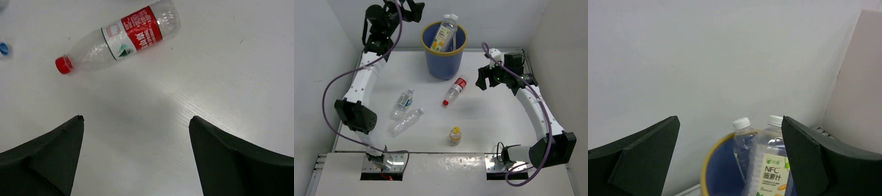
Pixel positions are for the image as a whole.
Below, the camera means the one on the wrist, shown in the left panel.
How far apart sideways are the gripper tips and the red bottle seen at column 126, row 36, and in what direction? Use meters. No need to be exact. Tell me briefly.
Maybe 0.02 metres left.

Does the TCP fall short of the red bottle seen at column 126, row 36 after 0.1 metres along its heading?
Yep

